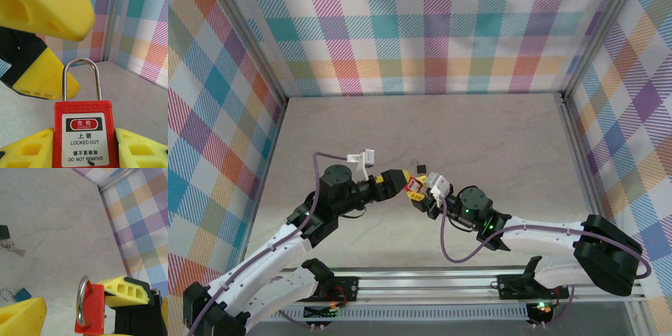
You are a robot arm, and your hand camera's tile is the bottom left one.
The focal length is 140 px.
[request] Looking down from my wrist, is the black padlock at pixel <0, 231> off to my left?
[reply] yes
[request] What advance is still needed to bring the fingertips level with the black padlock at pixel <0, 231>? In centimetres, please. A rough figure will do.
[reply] 20 cm
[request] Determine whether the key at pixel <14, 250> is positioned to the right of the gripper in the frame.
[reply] no
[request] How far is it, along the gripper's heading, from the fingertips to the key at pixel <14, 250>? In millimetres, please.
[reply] 200 mm
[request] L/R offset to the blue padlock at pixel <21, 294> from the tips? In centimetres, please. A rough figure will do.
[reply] left by 16 cm
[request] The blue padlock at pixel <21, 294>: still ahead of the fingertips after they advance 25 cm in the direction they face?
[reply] no
